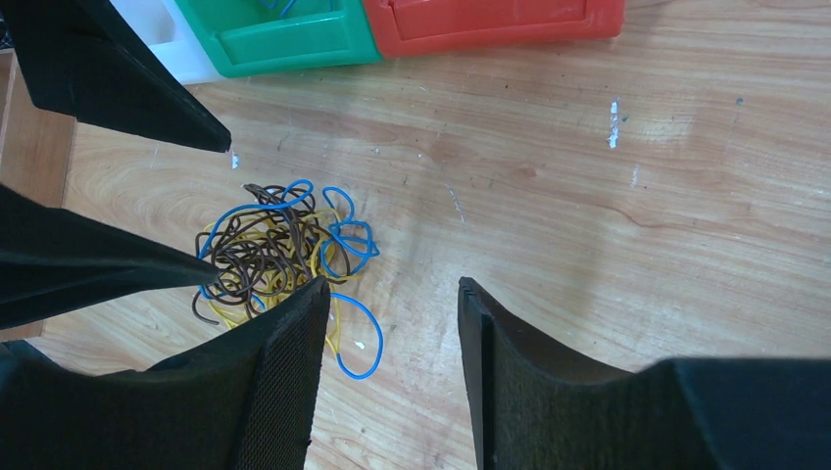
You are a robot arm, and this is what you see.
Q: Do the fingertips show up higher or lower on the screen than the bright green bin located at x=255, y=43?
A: lower
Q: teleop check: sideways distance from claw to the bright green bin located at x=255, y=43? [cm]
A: 8.9 cm to the left
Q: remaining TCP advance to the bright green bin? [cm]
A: 16.9 cm
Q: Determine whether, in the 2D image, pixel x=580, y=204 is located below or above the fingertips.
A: above
